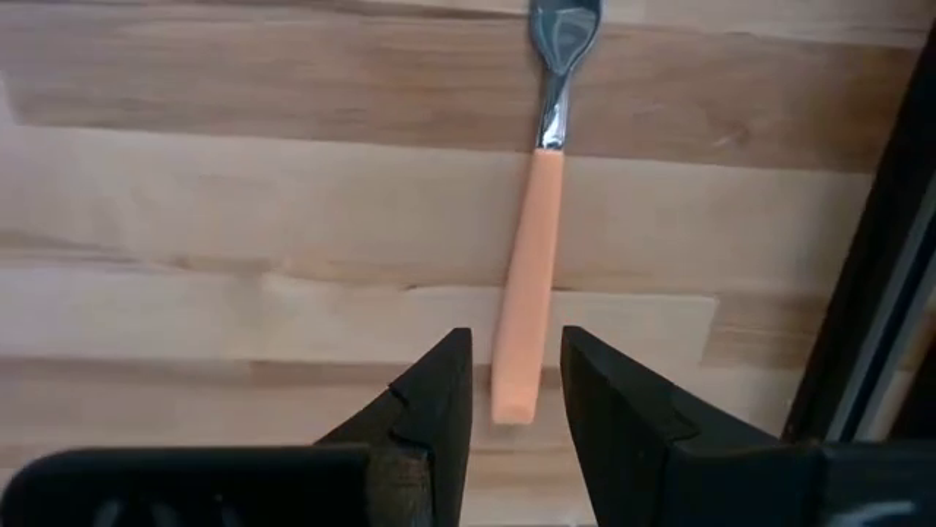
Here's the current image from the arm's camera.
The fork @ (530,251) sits 18.7 cm from the camera.
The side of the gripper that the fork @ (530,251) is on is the right.
